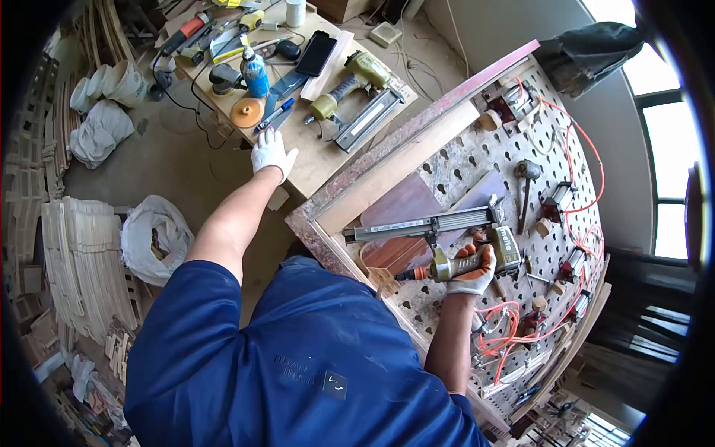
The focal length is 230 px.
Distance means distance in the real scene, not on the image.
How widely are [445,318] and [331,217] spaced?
1.347 feet

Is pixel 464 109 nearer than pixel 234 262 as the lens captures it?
No

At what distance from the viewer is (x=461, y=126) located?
0.668m

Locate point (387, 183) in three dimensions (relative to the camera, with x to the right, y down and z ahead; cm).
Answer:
(10.6, -10.3, 66.7)

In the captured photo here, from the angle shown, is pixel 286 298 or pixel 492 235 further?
pixel 492 235

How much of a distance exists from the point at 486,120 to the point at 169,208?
1697 millimetres

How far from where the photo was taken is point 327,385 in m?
0.153

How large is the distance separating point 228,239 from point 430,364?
437mm

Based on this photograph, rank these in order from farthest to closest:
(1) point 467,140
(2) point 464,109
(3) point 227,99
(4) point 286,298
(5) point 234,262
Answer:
1. (1) point 467,140
2. (2) point 464,109
3. (3) point 227,99
4. (4) point 286,298
5. (5) point 234,262

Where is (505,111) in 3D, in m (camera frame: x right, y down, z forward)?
(0.589, -0.408, 0.661)

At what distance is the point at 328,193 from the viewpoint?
2.027ft

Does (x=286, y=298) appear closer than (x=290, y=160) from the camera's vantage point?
Yes

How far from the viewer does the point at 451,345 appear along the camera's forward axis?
366 millimetres

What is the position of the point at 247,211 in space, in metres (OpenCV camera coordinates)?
(-0.174, -0.012, 0.359)

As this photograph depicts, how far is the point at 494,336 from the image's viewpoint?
85.0 cm

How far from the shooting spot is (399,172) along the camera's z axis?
66.2 centimetres

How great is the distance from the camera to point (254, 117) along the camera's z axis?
1.835 ft

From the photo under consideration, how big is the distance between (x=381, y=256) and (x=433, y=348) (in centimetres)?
37.6

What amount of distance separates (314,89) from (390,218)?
1.476ft

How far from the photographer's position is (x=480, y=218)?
1.498 feet

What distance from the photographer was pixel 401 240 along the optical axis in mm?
727

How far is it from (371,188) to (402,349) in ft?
1.496

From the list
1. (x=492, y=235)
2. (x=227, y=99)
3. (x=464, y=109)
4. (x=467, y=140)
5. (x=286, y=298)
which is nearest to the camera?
(x=286, y=298)
